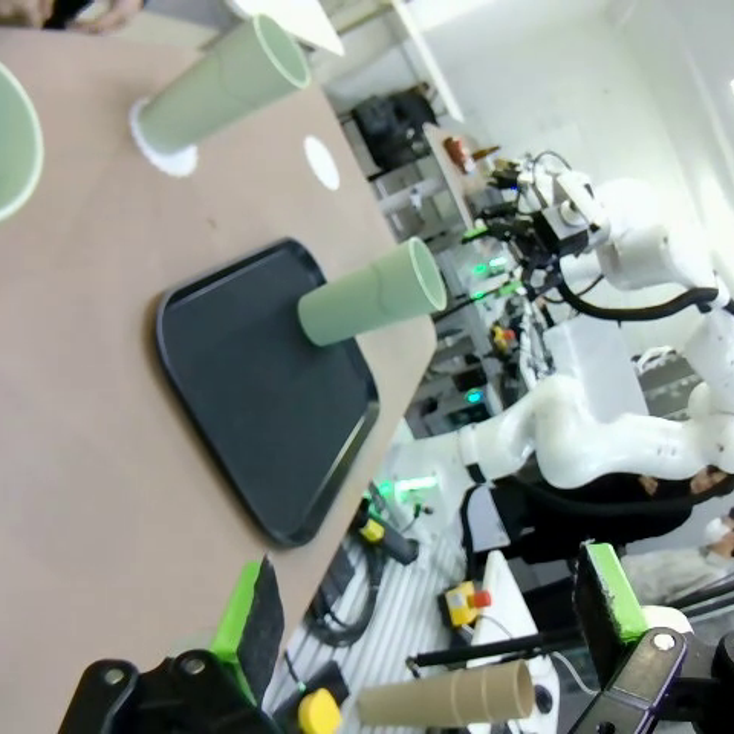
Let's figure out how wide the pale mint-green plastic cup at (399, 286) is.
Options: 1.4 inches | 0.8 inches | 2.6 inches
2.6 inches
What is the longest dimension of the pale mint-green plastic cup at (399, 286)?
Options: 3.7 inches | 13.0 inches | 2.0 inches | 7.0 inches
7.0 inches
